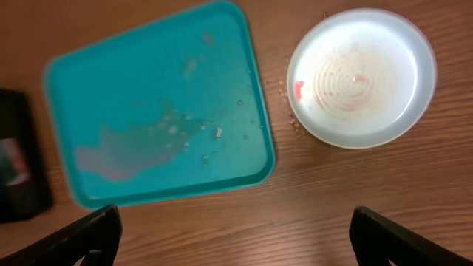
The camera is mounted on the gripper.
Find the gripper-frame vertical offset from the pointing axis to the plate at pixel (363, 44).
Up by 1.7in.
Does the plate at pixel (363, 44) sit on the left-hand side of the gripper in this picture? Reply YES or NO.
NO.
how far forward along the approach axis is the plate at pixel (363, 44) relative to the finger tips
11.6in.
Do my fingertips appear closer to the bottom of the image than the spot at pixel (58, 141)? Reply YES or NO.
YES.
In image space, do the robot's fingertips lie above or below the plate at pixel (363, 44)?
Below.
